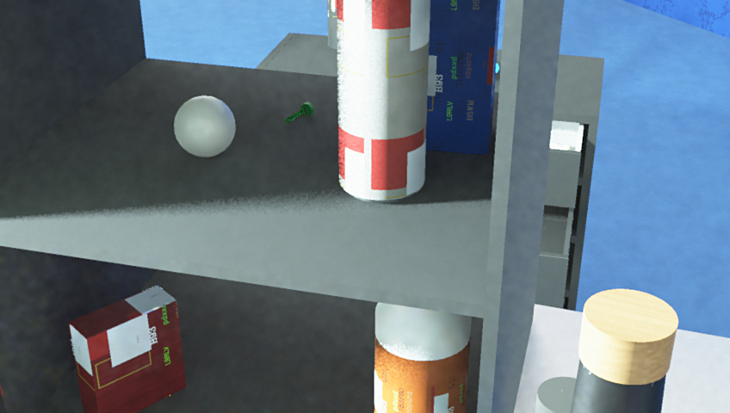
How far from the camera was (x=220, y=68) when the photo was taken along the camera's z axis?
0.803 metres

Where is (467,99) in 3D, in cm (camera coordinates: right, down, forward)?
(6.6, -6.9, 64.4)

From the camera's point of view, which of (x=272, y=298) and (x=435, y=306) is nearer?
(x=435, y=306)

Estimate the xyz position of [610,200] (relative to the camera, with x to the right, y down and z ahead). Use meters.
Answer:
(0.695, -0.018, 2.822)

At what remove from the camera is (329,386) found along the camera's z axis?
2.473 feet

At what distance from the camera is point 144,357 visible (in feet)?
2.338

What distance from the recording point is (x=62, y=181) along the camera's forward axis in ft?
2.063

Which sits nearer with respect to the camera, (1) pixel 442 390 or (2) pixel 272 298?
(1) pixel 442 390

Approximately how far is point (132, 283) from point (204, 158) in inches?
9.32

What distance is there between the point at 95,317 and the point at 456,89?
0.964ft

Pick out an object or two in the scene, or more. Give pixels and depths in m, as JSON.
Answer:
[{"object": "bottle", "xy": [420, 360], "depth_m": 0.630}, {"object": "bolt", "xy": [305, 110], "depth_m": 0.713}]

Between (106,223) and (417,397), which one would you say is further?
(417,397)

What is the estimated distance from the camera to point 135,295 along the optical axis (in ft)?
2.354

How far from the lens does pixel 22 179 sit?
24.83 inches

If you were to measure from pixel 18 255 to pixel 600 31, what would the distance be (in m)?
3.717

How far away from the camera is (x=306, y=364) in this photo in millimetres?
778

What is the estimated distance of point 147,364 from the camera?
717 millimetres
